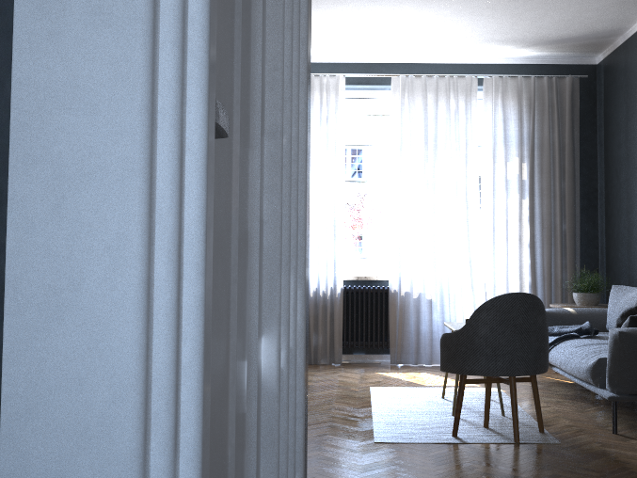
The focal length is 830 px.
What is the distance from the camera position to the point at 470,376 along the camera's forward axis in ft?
23.3

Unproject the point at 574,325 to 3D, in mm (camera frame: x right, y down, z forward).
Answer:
(2070, 697, 6667)

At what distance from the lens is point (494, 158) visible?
789 cm

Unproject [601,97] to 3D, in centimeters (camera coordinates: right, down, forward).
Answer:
(276, -138, 794)

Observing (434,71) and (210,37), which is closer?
(210,37)

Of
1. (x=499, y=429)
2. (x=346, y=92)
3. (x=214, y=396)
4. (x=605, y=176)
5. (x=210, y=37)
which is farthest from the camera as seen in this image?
(x=346, y=92)

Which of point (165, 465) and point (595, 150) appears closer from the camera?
point (165, 465)

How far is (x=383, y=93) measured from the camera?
27.5 ft

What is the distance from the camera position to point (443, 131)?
797 centimetres

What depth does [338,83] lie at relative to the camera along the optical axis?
26.2ft

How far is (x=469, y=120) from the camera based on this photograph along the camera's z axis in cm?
792

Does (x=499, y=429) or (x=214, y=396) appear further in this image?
(x=499, y=429)

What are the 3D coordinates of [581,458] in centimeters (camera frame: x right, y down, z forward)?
(131, 109, 411)

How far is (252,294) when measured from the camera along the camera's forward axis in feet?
4.45

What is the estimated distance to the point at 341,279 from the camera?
7.99 meters

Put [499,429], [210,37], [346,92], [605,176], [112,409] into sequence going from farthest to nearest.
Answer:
[346,92], [605,176], [499,429], [210,37], [112,409]

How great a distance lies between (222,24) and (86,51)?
69 centimetres

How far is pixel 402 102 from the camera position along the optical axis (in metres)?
7.95

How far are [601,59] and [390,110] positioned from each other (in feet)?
6.98

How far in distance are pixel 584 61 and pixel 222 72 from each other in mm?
7624

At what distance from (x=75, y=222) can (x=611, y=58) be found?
789 cm

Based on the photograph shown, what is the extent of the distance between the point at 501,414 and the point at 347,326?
3.02 metres

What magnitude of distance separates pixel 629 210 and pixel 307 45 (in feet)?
20.6
